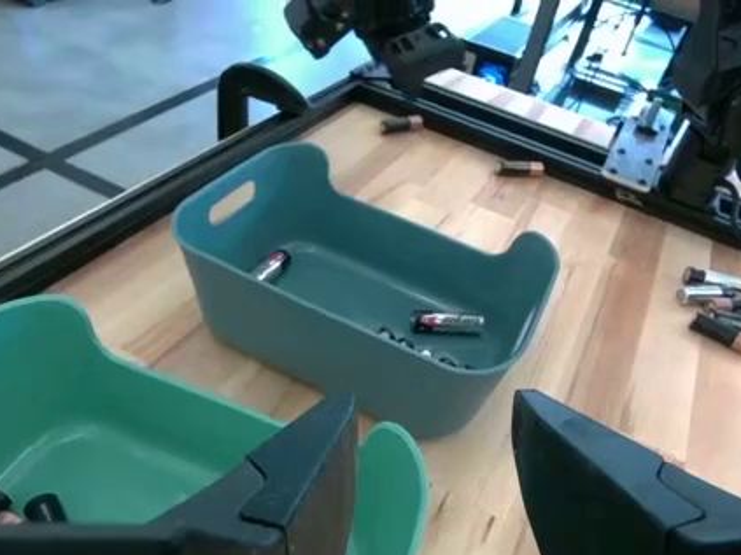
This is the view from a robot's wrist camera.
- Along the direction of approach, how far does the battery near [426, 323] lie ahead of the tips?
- 26.0 cm
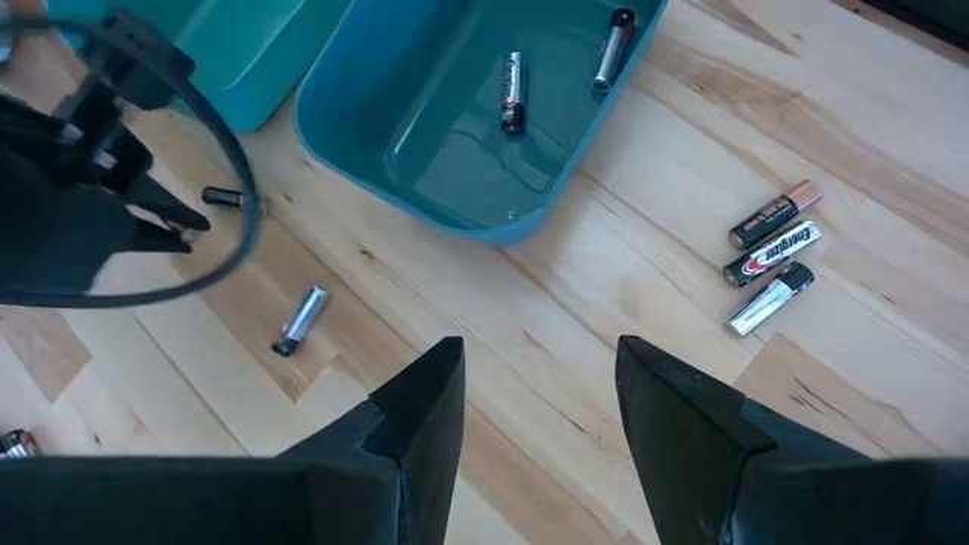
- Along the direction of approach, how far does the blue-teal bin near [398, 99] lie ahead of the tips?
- 24.5 cm
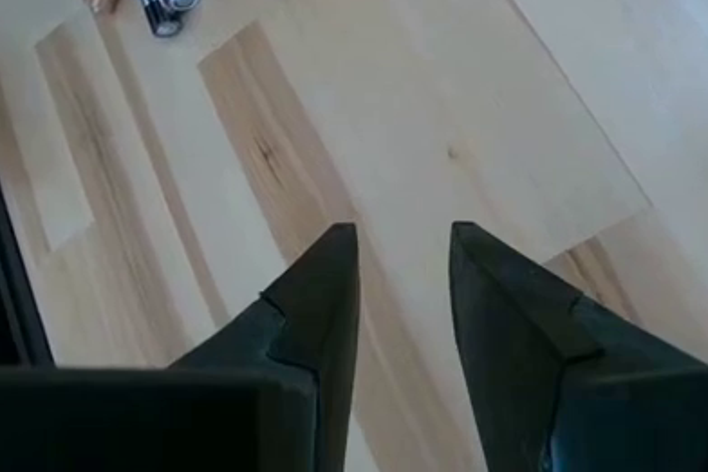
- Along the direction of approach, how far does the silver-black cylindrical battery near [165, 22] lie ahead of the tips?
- 18.3 cm
